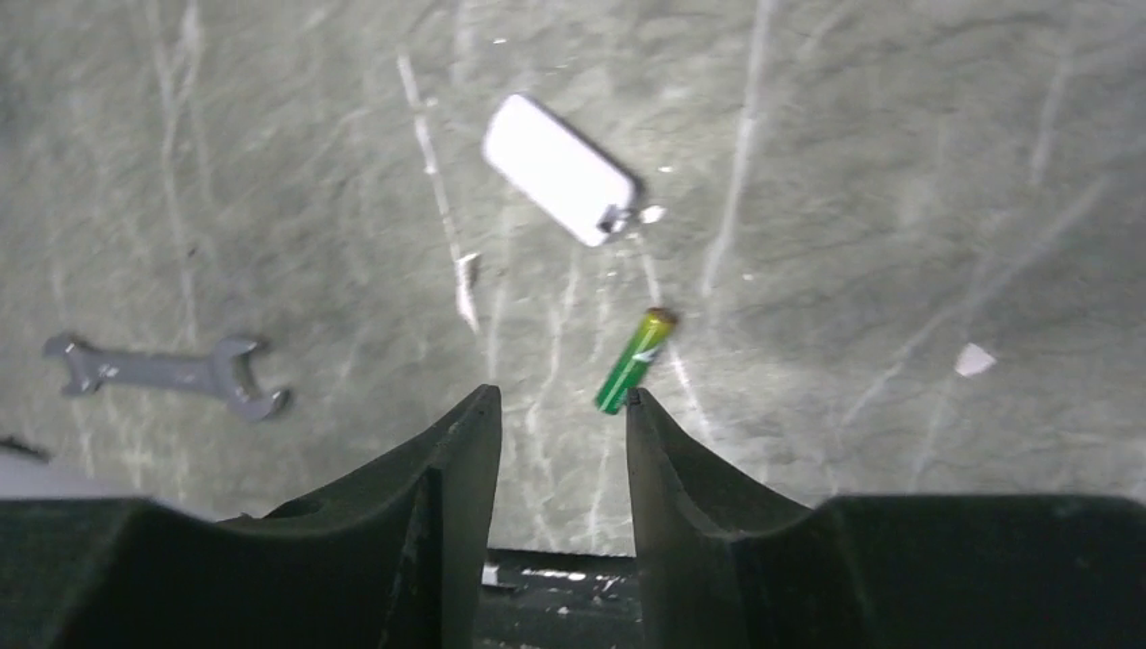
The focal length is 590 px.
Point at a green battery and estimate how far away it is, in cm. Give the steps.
Position in the image: (635, 360)
Edge pixels: (604, 413), (667, 309)
Apparent size = sqrt((667 - 604)^2 + (413 - 309)^2) = 122 px
True size: about 4.5 cm
Distance = focal length * true size / apparent size = 590 * 4.5 / 122 = 21.8 cm
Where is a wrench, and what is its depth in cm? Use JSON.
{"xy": [168, 372], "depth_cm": 33.9}
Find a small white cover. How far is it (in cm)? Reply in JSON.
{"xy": [561, 168], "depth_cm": 20.4}
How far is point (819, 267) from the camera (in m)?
0.180
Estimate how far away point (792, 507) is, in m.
0.072
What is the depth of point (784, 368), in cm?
19.3
